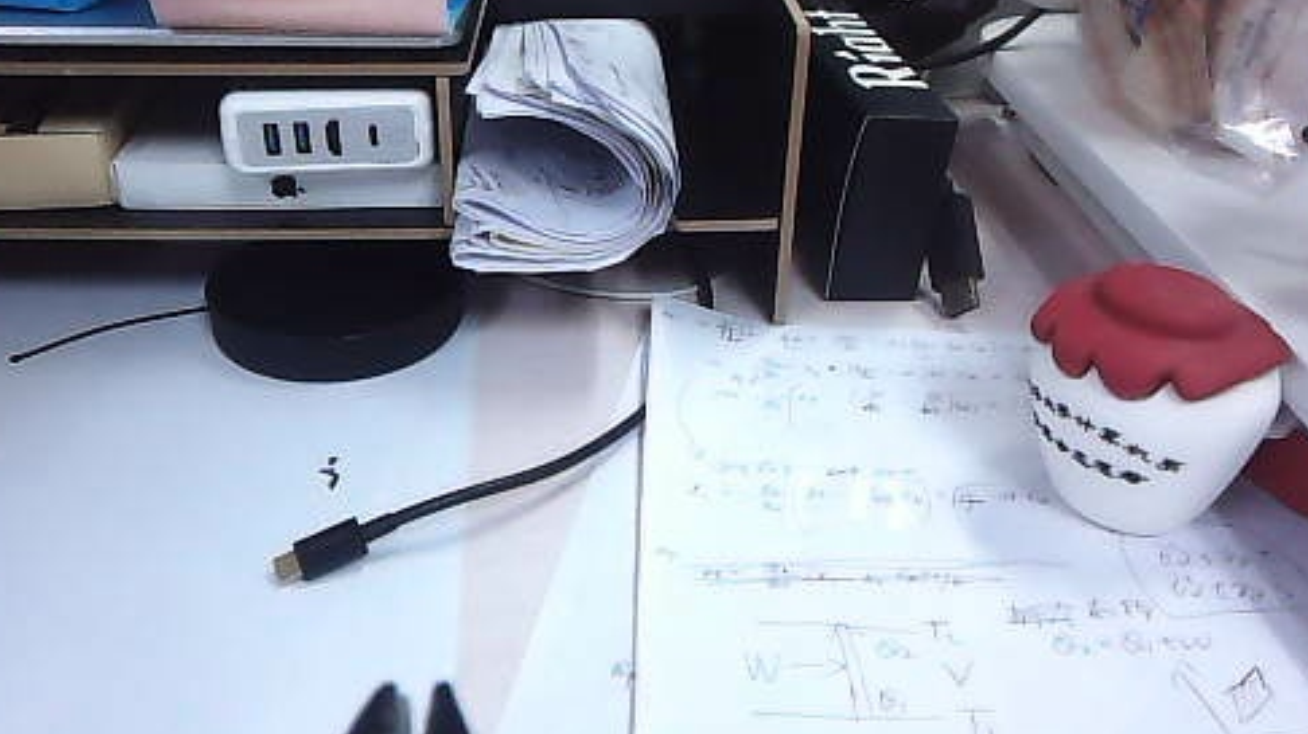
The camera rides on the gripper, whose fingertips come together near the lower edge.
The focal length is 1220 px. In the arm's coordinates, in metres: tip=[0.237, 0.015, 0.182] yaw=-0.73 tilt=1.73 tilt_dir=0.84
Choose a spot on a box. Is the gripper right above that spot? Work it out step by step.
Box: at (22, 146)
Where the gripper would land: below the image
Error right in the image ≈ -0.196 m
Error up in the image ≈ 0.364 m
Image right, in the arm's axes = (cos(yaw), sin(yaw)) = (cos(-0.73), sin(-0.73)) = (0.745, -0.667)
Image up, in the arm's axes = (-sin(yaw), cos(yaw)) = (0.667, 0.745)
Move = error right × image right + error up × image up = -0.196 × (0.745, -0.667) + 0.364 × (0.667, 0.745) = (0.097, 0.402) m
Goal = tip + move = (0.237, 0.015) + (0.097, 0.402) = (0.334, 0.417) m
Distance to move = √(0.097² + 0.402²) = 0.414 m
Lined up (within 0.02 m)? 0.414 ≥ 0.02, so no
